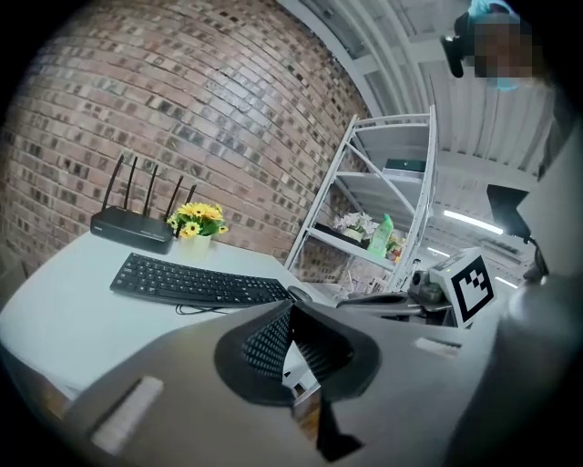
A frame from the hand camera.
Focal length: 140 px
If I'm looking through this camera, how far away is the spot at pixel <328, 221> (centimetres)? Number only.
Answer: 106.6
Camera-to-spot at pixel <380, 132> range (centimetres)? Number only.
Answer: 74.6
the depth at the spot at pixel <369, 116> (centimetres)? Number only.
Answer: 100.0
Identify the one closer to the camera: the spot at pixel <248, 207> or the spot at pixel <216, 339>.
Answer: spot at pixel <216, 339>
I need to know which is nearer the camera, the spot at pixel <274, 217> or the spot at pixel <334, 282>.
Answer: spot at pixel <274, 217>
The spot at pixel <248, 207> and the spot at pixel <380, 132>: distance (centimetres)? Number only.
Answer: 103.6
Can you measure the spot at pixel <334, 282> to the spot at pixel <274, 217> (centimetres)? Number only.
Answer: 113.5
